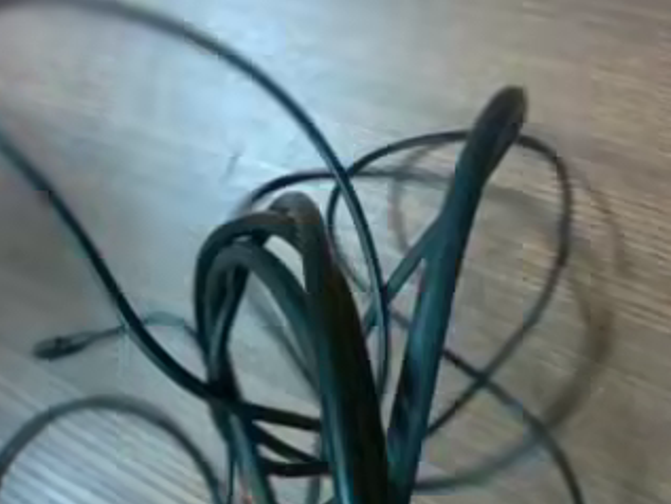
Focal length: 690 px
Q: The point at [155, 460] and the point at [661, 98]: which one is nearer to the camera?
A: The point at [661, 98]
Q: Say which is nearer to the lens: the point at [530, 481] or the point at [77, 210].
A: The point at [530, 481]
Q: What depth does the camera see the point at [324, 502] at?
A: 28.7 centimeters
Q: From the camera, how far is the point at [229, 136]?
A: 32.5 centimeters
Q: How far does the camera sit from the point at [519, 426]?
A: 25.7 centimeters
